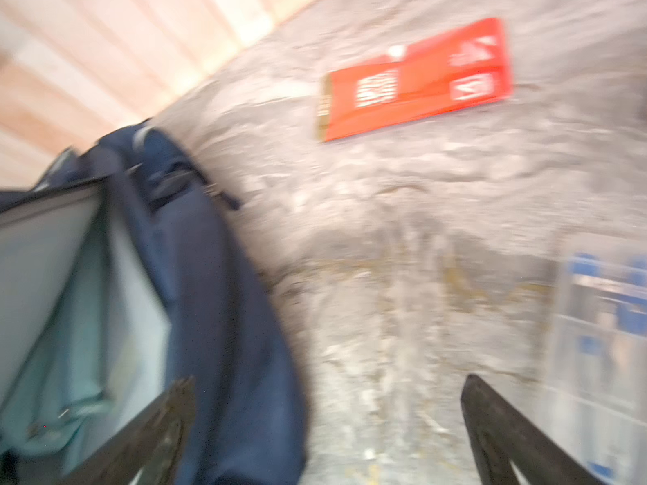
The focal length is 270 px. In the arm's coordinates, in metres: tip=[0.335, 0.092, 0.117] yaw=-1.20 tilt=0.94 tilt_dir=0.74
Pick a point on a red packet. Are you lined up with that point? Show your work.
Red packet: at (416, 79)
Going straight down, the gripper lands at: (395, 371)
Error right in the image ≈ 0.042 m
Error up in the image ≈ 0.220 m
Image right, in the arm's axes = (cos(yaw), sin(yaw)) = (cos(-1.20), sin(-1.20)) = (0.362, -0.932)
Image up, in the arm's axes = (-sin(yaw), cos(yaw)) = (0.932, 0.362)
Move = error right × image right + error up × image up = 0.042 × (0.362, -0.932) + 0.220 × (0.932, 0.362) = (0.220, 0.040) m
New position = tip + move = (0.335, 0.092) + (0.220, 0.040) = (0.555, 0.132) m
Distance to move = √(0.220² + 0.040²) = 0.224 m
Lined up (within 0.02 m)? 0.224 ≥ 0.02, so no
